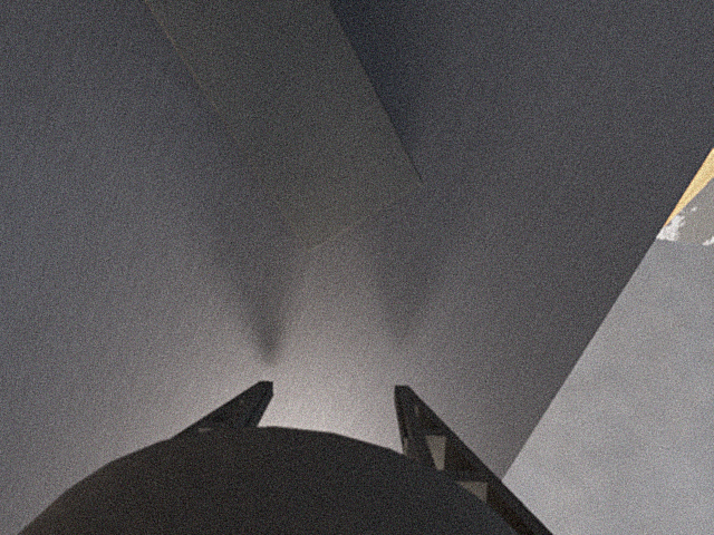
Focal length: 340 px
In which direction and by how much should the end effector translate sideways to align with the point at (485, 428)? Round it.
7 cm right.

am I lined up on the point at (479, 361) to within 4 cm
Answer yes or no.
No.

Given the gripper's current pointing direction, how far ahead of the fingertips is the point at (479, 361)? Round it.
Approximately 2 cm.

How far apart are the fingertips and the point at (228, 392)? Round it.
Approximately 4 cm.

